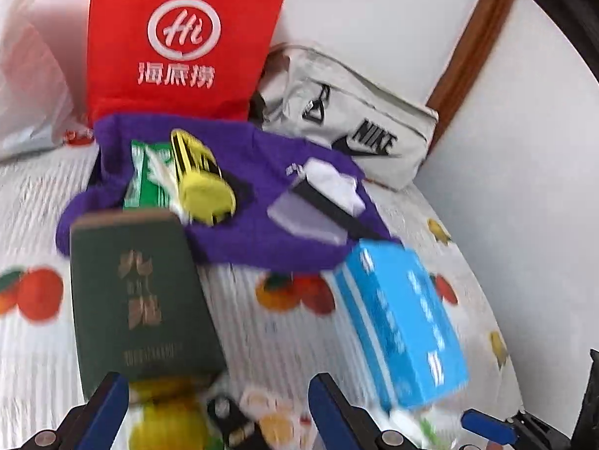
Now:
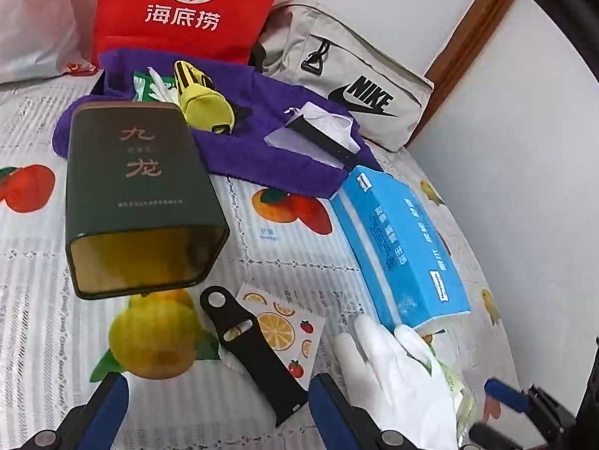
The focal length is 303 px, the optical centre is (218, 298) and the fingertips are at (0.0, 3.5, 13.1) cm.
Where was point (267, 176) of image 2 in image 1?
[270, 262]
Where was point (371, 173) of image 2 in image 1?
[374, 247]
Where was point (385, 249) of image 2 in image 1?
[385, 334]
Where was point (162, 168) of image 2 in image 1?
[162, 310]
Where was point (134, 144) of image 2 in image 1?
[133, 279]
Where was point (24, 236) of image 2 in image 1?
[41, 350]
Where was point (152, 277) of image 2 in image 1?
[163, 386]
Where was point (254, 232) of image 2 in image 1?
[258, 327]
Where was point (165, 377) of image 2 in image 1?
out of view
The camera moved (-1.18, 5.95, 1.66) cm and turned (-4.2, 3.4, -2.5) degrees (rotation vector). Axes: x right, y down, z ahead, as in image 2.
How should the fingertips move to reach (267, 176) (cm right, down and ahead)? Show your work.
Match in image 1: (270, 262)
Lens distortion: too large to triangulate
Depth ≈ 25.5 cm
Right of the camera ≈ 4.4 cm
Down from the camera ≈ -10.9 cm
Offset = (right, down, depth) - fingertips = (4.4, -10.9, 25.5) - (0.0, 3.5, 13.1) = (4.4, -14.4, 12.4) cm
Between the fingers? no
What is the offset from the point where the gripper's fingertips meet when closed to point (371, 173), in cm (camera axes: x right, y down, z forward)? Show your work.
Match in image 1: (374, 247)
Lens distortion: too large to triangulate
Depth ≈ 24.0 cm
Right of the camera ≈ 14.3 cm
Down from the camera ≈ -11.6 cm
Offset = (right, down, depth) - fingertips = (14.3, -11.6, 24.0) - (0.0, 3.5, 13.1) = (14.3, -15.1, 10.9) cm
Between the fingers? no
